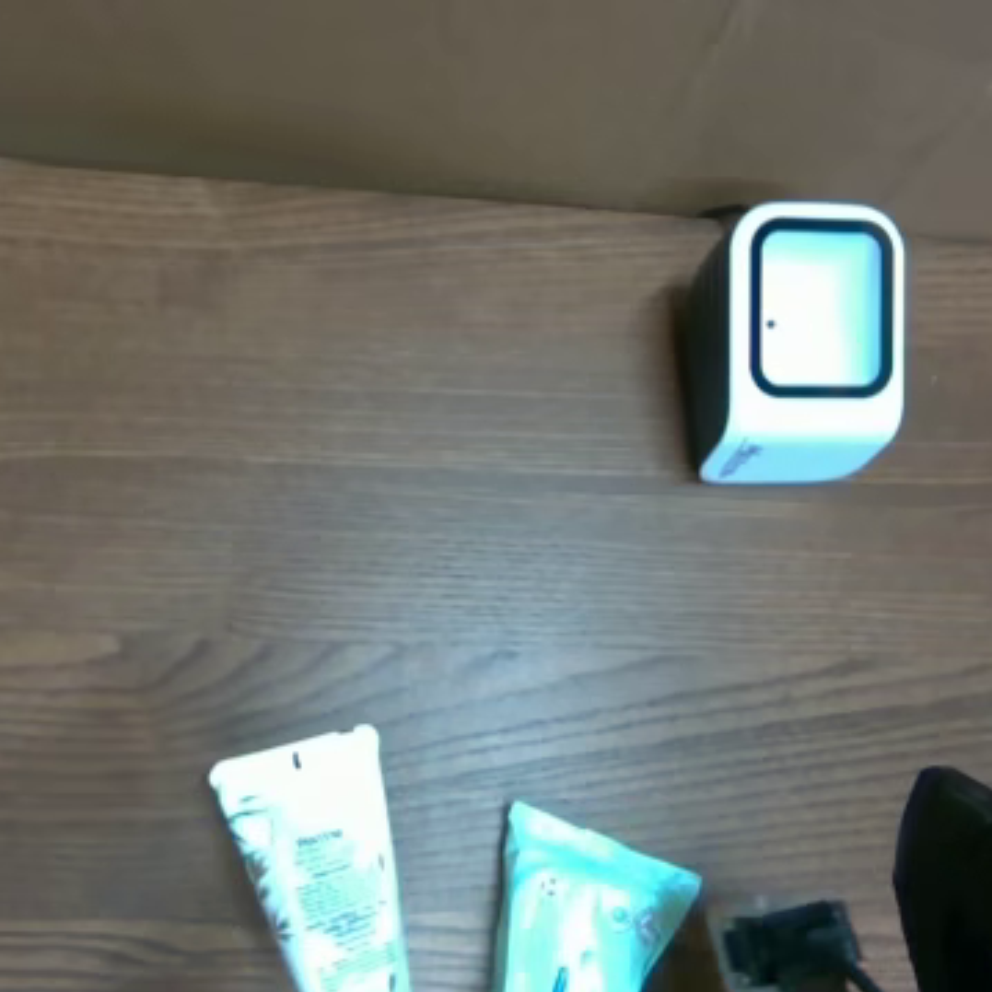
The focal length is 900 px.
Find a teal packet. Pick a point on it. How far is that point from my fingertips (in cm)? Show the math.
Where the fingertips would meet: at (402, 817), depth: about 9.5 cm
Teal packet: at (595, 902), depth: about 38.6 cm
Ahead = object depth - fingertip depth = 38.6 - 9.5 = 29.1 cm
Right of the fingertips: about 8.0 cm
Down from the fingertips: about 14.0 cm
Total distance = sqrt(ahead^2 + right^2 + down^2) = sqrt(29.1^2 + 8.0^2 + 14.0^2) = 33.3 cm
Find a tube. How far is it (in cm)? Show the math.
Location: (302, 791)
Edge pixels: (249, 878), (394, 858)
Apparent size = sqrt((394 - 249)^2 + (878 - 858)^2) = 146 px
Real size: about 6.2 cm
Depth = focal length * real size / apparent size = 900 * 6.2 / 146 = 38.2 cm
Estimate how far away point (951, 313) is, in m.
0.532
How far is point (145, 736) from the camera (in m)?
0.407
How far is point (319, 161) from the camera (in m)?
0.494
